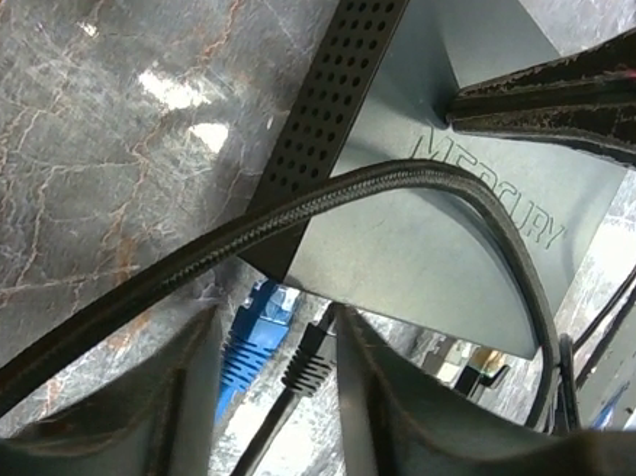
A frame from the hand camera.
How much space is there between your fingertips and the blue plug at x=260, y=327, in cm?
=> 0.7
